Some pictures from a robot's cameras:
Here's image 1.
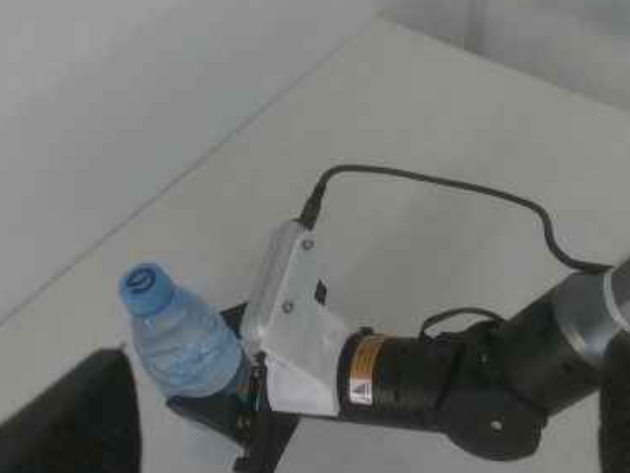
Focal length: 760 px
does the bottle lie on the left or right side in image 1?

Left

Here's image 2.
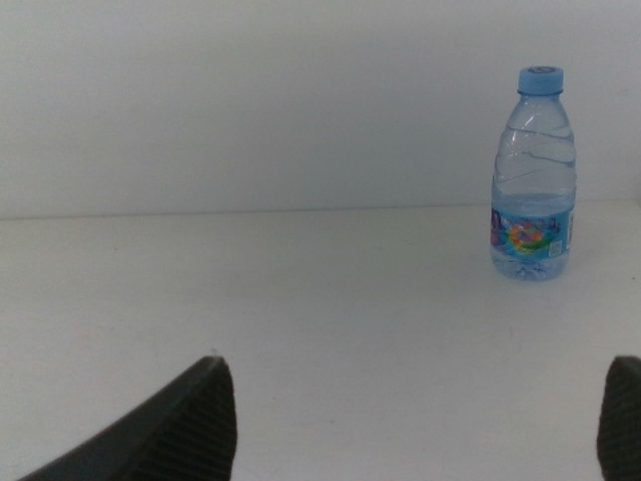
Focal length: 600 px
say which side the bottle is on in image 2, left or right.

Right

